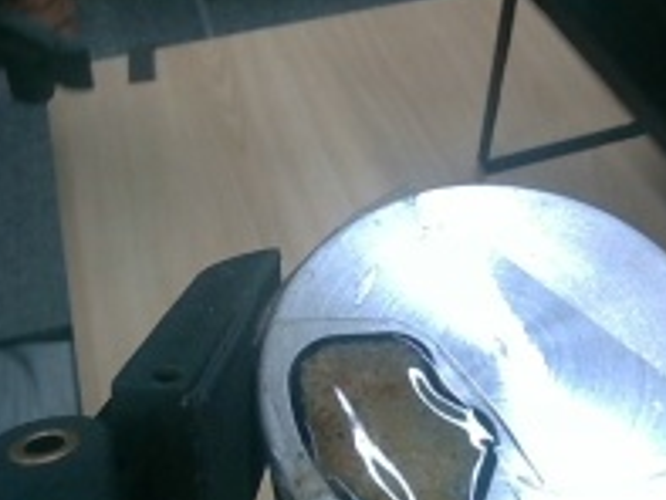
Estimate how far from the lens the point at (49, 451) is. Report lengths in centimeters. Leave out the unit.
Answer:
7.3
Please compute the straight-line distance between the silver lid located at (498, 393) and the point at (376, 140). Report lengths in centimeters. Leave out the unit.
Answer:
61.9
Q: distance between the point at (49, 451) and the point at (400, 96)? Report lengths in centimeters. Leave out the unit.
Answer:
68.2
